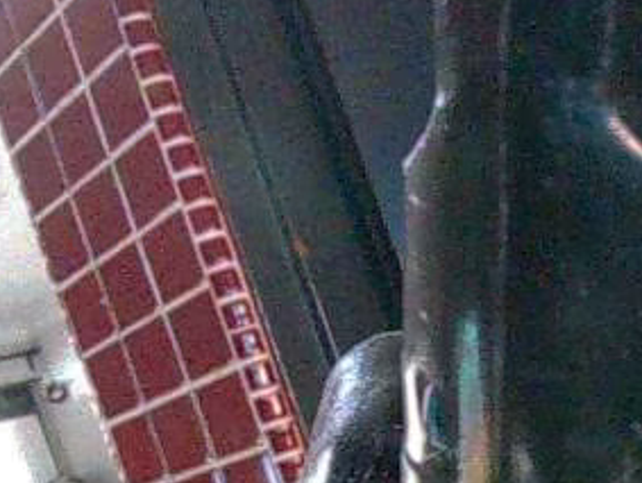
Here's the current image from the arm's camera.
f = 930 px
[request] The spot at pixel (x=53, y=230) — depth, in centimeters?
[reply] roughly 67.1cm
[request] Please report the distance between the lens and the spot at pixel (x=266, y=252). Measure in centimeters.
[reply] roughly 58.8cm
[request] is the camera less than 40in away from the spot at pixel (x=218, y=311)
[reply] yes
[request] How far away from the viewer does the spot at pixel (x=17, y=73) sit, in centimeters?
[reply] roughly 67.3cm
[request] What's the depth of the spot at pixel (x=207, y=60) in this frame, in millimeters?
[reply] roughly 614mm
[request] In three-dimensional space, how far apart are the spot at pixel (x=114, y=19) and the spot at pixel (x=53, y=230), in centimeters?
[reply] roughly 16.0cm
